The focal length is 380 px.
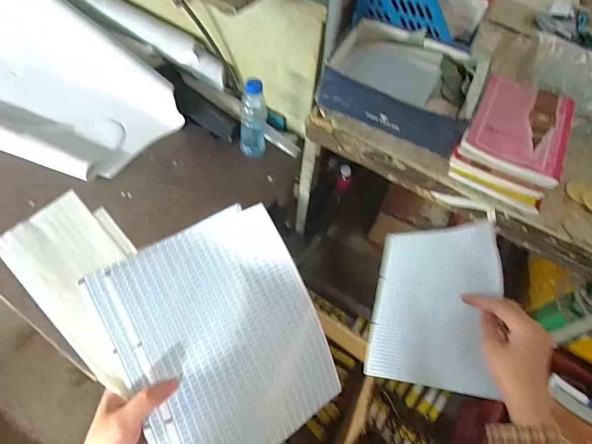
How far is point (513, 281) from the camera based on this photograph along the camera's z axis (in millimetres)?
1321

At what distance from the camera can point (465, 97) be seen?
0.746m

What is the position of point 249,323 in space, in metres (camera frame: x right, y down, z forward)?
(-0.042, 0.093, 0.343)

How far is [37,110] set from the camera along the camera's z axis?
1.010 m

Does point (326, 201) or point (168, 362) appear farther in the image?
point (326, 201)

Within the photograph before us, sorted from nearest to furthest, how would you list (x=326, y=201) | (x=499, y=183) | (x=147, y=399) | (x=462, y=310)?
1. (x=147, y=399)
2. (x=462, y=310)
3. (x=499, y=183)
4. (x=326, y=201)

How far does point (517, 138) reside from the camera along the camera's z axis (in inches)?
27.77

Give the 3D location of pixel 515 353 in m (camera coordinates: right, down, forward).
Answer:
(0.213, 0.128, 0.365)

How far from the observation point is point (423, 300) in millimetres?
488

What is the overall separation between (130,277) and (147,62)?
0.927m

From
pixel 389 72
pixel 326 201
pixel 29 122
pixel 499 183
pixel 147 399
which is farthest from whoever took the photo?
pixel 326 201

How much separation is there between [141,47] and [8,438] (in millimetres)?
1244

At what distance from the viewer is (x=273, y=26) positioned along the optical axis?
2.906 feet

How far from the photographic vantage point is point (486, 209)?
0.720 metres

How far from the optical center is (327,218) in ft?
5.444

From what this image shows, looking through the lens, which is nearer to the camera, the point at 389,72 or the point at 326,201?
the point at 389,72

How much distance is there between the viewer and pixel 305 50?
35.66 inches

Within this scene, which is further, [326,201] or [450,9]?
[326,201]

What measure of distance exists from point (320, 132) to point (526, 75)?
576 mm

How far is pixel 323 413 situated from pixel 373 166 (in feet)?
2.452

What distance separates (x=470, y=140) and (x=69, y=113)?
38.87 inches

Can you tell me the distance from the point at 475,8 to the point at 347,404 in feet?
3.478

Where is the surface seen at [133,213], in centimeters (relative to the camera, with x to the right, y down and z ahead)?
(-38.0, -2.1, 88.2)
